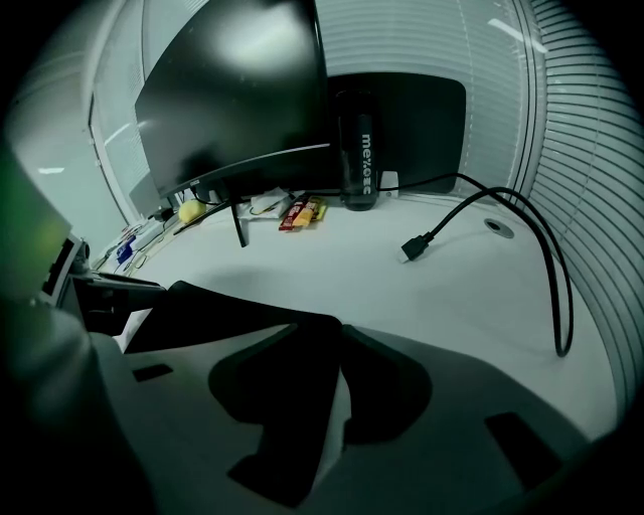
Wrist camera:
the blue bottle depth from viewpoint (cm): Not in this picture.
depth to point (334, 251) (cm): 20
